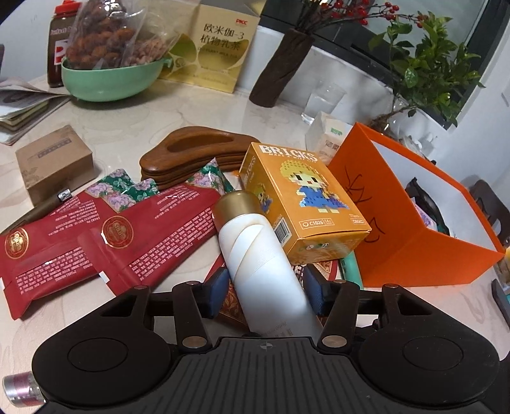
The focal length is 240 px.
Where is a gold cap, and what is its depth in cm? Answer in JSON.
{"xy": [236, 203], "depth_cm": 16.6}
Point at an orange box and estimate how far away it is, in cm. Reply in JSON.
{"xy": [374, 168], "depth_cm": 21.6}
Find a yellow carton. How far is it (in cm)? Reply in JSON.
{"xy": [316, 222], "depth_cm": 16.9}
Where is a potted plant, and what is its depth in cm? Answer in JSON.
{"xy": [317, 15], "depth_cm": 27.5}
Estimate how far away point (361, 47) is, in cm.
43.1
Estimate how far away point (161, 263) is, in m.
0.15
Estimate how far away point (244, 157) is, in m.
0.23
